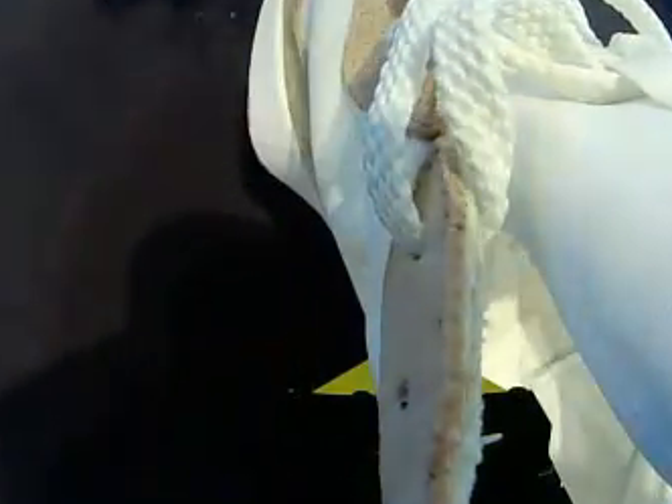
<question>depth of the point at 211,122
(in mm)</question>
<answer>The point at 211,122 sits 194 mm from the camera.</answer>
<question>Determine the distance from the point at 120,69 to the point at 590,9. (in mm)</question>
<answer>The direct distance between the point at 120,69 and the point at 590,9 works out to 329 mm.</answer>
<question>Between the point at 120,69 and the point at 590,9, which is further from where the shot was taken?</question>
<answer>As for the point at 590,9 and the point at 120,69, the farther away is the point at 590,9.</answer>
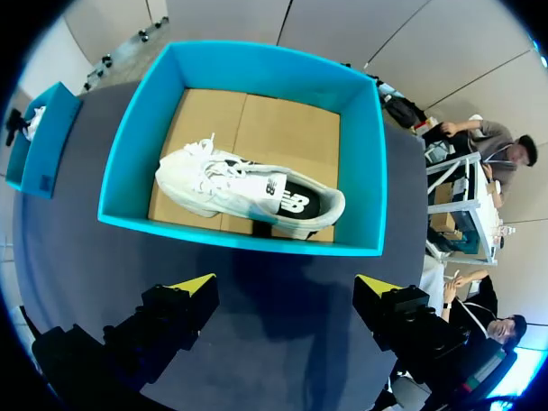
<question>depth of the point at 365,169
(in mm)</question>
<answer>The point at 365,169 sits 272 mm from the camera.</answer>
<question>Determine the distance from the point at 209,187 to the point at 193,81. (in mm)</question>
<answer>The direct distance between the point at 209,187 and the point at 193,81 works out to 260 mm.</answer>
